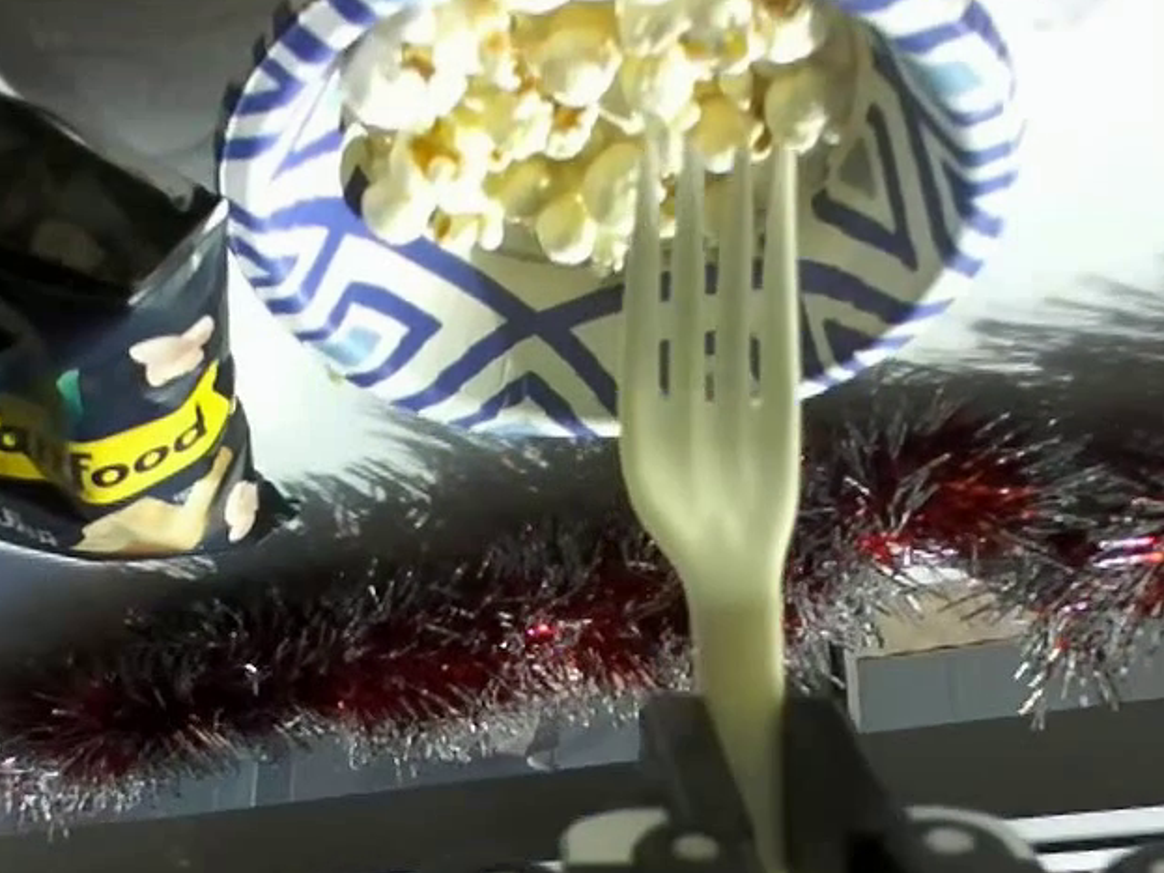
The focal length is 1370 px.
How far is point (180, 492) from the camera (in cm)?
33.6
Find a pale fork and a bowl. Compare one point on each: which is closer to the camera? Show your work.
Pale fork: at (707, 443), depth ~ 17.1 cm
Bowl: at (473, 337), depth ~ 29.2 cm
Comparison: 17.1 < 29.2
Answer: pale fork
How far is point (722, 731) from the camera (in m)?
0.16
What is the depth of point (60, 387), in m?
0.28
